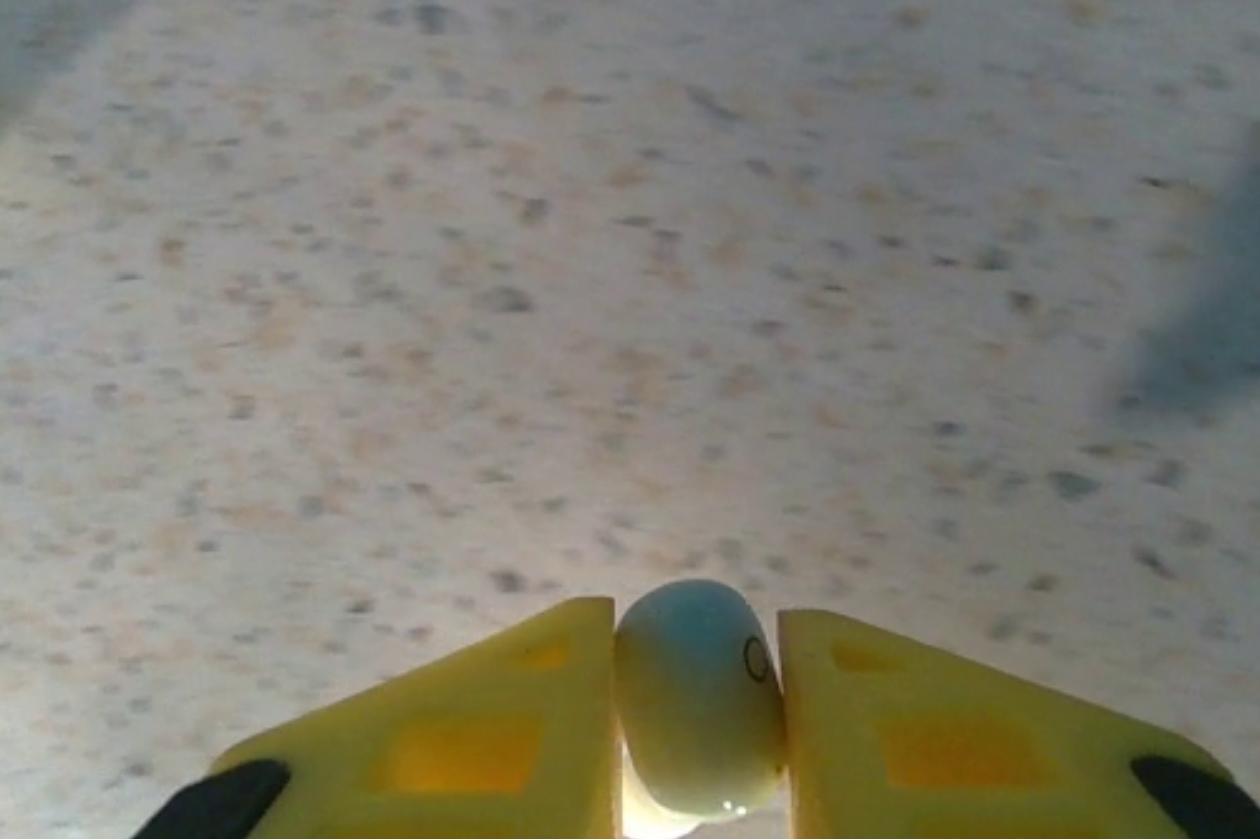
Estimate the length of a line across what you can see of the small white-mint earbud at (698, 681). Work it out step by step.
True size ~ 2.1 cm
Edge pixels: (688, 580), (712, 823)
Size in the image = sqrt((712 - 688)**2 + (823 - 580)**2) = 244 px
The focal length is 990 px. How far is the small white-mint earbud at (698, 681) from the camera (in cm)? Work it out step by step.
Depth = focal length * true size / size in the image = 990 * 2.1 / 244 = 8.5 cm
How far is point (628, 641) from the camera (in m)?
0.092
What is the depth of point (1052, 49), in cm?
10.9
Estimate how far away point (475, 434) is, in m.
0.129
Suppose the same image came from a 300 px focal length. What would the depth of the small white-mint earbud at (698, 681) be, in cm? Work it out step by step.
Depth = focal length * true size / size in the image = 300 * 2.1 / 244 = 2.6 cm
